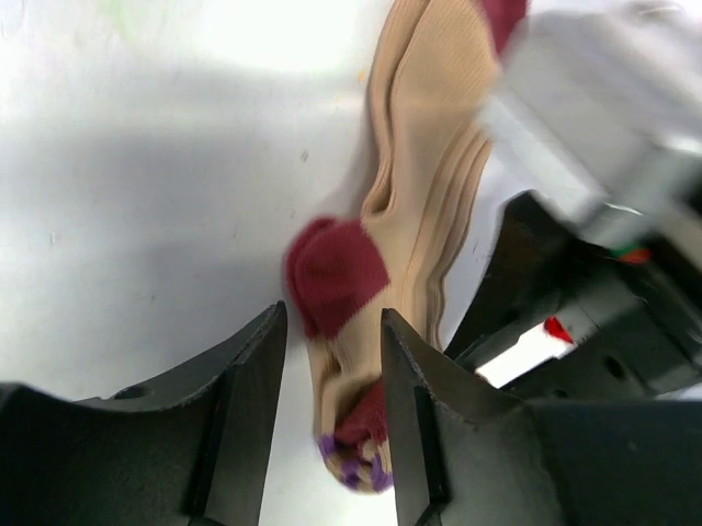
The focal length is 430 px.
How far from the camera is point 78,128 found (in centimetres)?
12.1

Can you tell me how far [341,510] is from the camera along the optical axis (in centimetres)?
21.9

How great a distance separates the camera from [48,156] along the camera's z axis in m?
0.12

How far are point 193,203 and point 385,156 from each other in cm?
8.4

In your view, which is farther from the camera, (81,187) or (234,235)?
(234,235)

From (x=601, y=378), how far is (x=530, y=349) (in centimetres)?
18.4

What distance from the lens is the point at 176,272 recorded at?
0.15m

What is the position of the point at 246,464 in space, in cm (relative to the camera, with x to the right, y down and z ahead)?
(-2.3, 4.5, 9.6)

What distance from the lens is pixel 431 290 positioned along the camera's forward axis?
0.22 m

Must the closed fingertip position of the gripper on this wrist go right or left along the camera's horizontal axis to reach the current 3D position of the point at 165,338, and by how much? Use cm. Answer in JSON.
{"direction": "left", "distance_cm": 5.8}

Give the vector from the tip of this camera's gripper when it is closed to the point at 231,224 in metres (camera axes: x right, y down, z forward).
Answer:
(-0.036, -0.033, 0.005)

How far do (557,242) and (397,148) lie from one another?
0.09 m

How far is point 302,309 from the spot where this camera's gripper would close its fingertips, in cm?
3.0

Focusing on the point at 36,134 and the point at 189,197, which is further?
the point at 189,197

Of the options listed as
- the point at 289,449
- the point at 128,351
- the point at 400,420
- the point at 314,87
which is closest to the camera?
the point at 400,420

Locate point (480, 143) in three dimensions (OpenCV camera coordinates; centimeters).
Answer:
(6.5, -6.1, 21.2)

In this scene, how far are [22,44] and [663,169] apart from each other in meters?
0.15

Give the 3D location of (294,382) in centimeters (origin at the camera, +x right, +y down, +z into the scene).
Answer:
(-2.4, 5.1, 18.5)

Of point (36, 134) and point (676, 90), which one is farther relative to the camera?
point (36, 134)

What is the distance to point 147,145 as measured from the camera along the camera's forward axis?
133 millimetres

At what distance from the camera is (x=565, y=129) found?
0.241 ft

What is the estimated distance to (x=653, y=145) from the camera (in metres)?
0.06

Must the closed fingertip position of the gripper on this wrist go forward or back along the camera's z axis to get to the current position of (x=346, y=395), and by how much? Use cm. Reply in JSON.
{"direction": "forward", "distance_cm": 4.0}

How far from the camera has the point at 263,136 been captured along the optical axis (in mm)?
156

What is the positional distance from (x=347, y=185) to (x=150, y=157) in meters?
0.08

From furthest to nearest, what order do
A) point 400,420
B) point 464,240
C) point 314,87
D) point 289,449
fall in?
point 464,240 → point 289,449 → point 314,87 → point 400,420
